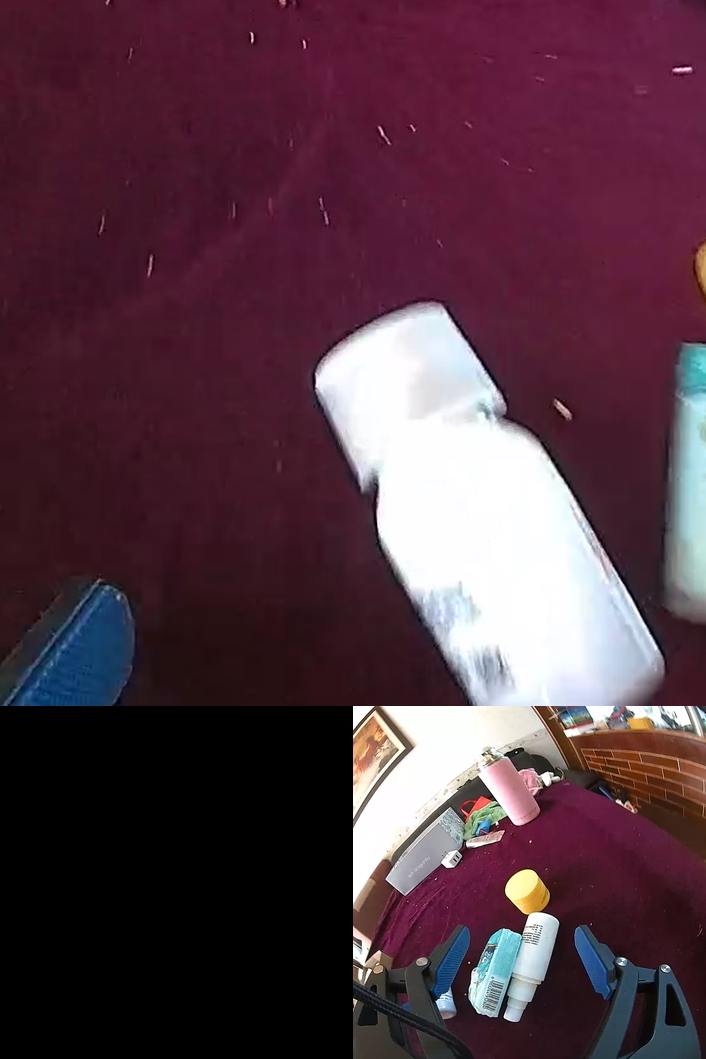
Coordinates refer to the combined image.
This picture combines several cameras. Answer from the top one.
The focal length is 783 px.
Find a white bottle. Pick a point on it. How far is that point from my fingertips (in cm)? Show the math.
Where the fingertips would meet: pixel (448, 567), depth: about 13.1 cm
White bottle: pixel (487, 537), depth: about 13.2 cm
Ahead = object depth - fingertip depth = 13.2 - 13.1 = 0.1 cm
Right of the fingertips: about 0.7 cm
Down from the fingertips: about -0.5 cm
Total distance = sqrt(ahead^2 + right^2 + down^2) = sqrt(0.1^2 + 0.7^2 + (-0.5)^2) = 0.9 cm
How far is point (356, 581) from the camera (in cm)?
14.7
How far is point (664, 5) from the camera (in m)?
0.356
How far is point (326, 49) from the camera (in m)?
0.211
